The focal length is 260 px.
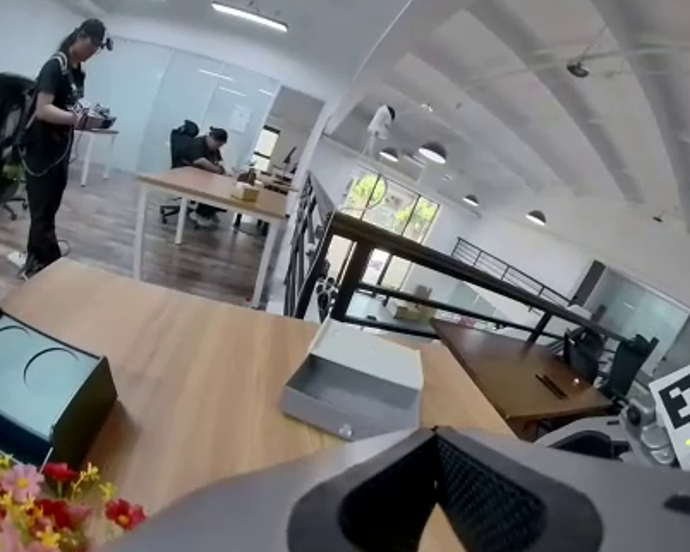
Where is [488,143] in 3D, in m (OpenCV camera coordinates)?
(3.005, -3.105, 4.899)

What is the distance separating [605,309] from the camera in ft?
12.836

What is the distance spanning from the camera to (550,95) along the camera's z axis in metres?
2.468

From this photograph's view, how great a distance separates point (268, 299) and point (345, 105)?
3.166m

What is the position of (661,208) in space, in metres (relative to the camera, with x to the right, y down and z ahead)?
(5.685, -1.516, 2.471)

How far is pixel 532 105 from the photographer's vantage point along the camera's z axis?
117.54 inches

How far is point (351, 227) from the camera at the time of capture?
3.175ft

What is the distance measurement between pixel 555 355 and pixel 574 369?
6.07 inches

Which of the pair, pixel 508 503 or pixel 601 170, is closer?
pixel 508 503

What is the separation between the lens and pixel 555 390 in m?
0.776

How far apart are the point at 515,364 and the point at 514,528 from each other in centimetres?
118.4

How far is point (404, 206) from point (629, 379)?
6.261 meters

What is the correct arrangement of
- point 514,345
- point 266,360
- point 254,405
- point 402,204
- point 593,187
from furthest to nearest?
point 402,204
point 593,187
point 514,345
point 266,360
point 254,405

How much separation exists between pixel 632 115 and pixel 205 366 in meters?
4.500

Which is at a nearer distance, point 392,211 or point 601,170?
point 601,170

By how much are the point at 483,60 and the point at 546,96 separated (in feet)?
3.520

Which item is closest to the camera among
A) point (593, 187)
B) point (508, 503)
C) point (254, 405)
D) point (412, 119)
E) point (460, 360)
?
point (508, 503)

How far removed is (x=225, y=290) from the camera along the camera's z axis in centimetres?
216.3

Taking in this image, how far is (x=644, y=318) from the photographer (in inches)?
122.64

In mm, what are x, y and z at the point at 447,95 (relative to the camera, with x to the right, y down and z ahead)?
(1658, -3430, 4069)

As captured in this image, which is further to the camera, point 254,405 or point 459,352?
point 459,352

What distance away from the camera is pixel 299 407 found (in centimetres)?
40.5

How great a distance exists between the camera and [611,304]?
12.437ft
